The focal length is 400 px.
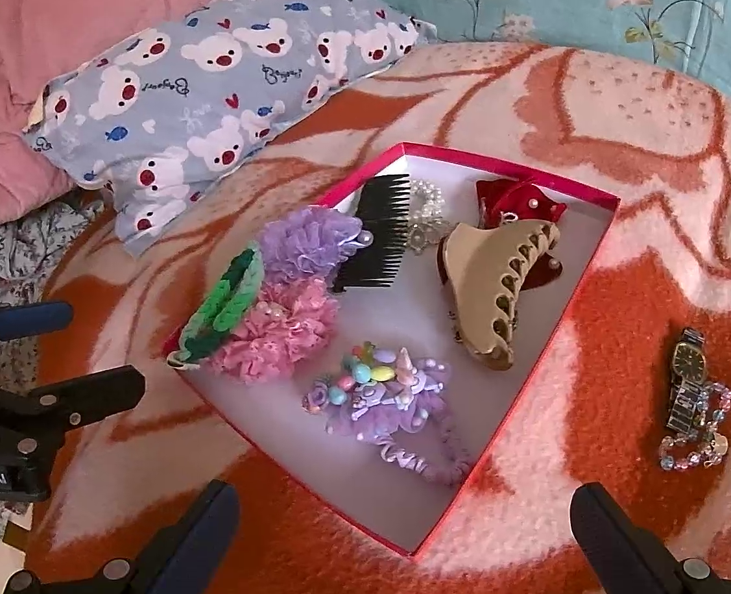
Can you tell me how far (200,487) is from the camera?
0.19 meters

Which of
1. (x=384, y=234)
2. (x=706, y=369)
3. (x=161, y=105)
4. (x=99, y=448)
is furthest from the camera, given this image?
(x=161, y=105)

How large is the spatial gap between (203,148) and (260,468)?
0.39 meters

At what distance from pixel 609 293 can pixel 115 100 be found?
0.54 metres

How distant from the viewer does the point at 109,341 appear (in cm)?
33.2

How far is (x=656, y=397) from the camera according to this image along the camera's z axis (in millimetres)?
187

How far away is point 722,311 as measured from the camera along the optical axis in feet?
0.69

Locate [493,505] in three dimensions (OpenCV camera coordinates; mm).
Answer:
(60, 97, 164)

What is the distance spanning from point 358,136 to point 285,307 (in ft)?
0.96

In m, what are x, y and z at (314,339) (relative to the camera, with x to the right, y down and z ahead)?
(-0.030, 0.024, 0.230)

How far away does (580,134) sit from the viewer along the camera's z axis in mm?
352

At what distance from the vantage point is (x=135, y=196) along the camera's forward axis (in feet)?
1.38

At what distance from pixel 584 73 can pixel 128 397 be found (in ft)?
1.76

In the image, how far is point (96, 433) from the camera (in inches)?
8.57

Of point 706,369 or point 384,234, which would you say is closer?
point 706,369

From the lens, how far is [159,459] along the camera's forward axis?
7.84 inches

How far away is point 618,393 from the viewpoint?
0.19m

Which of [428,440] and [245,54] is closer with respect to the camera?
[428,440]

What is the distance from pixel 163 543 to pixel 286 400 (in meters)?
0.16

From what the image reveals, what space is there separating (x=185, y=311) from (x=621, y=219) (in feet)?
1.19

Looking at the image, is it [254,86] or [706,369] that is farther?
[254,86]

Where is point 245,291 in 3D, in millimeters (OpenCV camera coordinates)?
(-71, -5, 231)

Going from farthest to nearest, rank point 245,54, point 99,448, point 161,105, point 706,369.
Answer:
point 245,54 → point 161,105 → point 99,448 → point 706,369
